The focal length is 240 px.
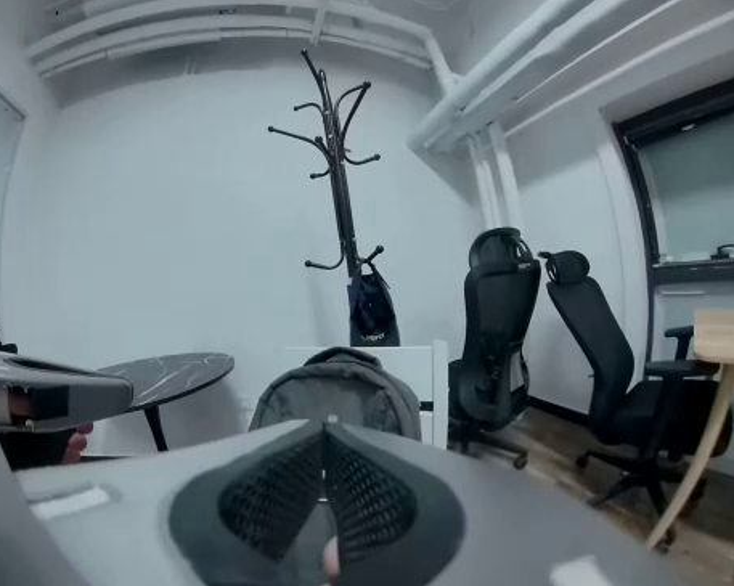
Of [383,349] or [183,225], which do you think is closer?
[383,349]

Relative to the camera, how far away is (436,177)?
183.8 centimetres

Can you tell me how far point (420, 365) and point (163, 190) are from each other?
1.590 meters

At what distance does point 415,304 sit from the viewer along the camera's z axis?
5.560 ft

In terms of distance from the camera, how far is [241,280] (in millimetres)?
1245

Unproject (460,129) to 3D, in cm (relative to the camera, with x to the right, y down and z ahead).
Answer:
(68.5, -114.5, 152.1)

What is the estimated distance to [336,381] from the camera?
16.45 inches

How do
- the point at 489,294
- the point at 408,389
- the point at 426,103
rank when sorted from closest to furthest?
the point at 408,389 → the point at 489,294 → the point at 426,103

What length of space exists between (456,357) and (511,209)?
3.693 ft

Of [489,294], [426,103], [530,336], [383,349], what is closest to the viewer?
[383,349]

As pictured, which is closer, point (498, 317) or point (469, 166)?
point (498, 317)

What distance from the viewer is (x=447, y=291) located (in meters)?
1.820

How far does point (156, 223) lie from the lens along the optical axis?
104.2 centimetres

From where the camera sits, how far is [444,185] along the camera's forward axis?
1.867 meters

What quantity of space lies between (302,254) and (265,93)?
118.3 centimetres

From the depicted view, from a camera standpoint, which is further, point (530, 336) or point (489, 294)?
point (530, 336)

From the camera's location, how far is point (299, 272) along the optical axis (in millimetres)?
1383

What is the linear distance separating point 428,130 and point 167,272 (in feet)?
6.322

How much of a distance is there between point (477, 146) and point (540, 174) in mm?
474

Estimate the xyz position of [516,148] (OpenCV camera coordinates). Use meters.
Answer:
(1.099, -1.026, 1.512)

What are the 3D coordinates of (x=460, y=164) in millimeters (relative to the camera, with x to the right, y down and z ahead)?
(828, -1104, 1957)

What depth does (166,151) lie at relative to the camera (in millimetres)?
1051

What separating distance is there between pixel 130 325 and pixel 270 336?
0.832 m
